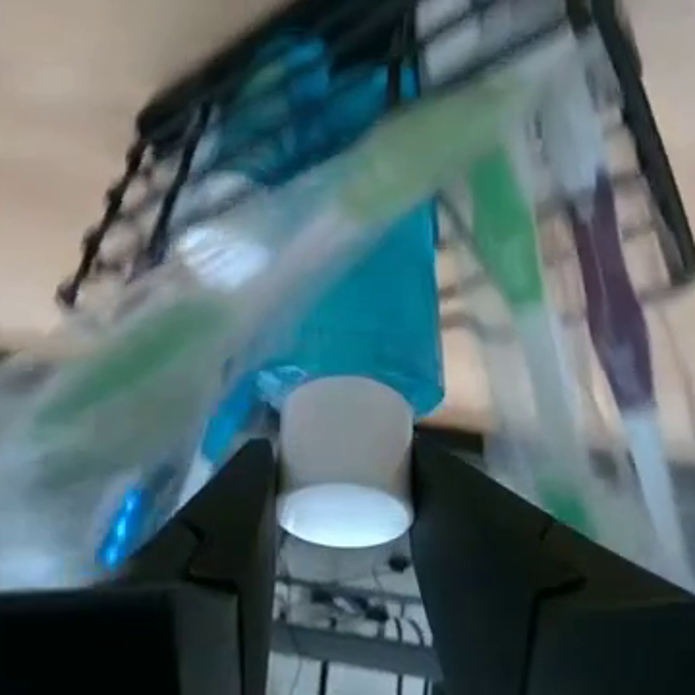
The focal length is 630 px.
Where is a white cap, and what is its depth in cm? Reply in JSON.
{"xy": [346, 417], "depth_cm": 9.5}
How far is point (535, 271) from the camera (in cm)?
12.2
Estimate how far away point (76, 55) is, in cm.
23.0
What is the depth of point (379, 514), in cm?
9.3
